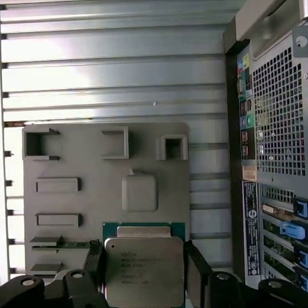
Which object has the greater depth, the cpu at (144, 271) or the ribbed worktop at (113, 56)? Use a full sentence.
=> Of the two, the cpu at (144, 271) and the ribbed worktop at (113, 56), the farther is the ribbed worktop.
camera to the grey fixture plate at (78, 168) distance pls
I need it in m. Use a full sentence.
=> The grey fixture plate at (78, 168) is at a depth of 0.354 m.
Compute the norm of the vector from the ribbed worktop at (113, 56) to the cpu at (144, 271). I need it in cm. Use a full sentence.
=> distance from the ribbed worktop at (113, 56) to the cpu at (144, 271) is roughly 29.5 cm
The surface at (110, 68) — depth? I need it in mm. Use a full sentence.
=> The surface at (110, 68) is at a depth of 365 mm.
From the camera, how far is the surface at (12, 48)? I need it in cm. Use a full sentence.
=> In this image, the depth of the surface at (12, 48) is roughly 35.6 cm.
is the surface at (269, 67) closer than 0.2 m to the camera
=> No
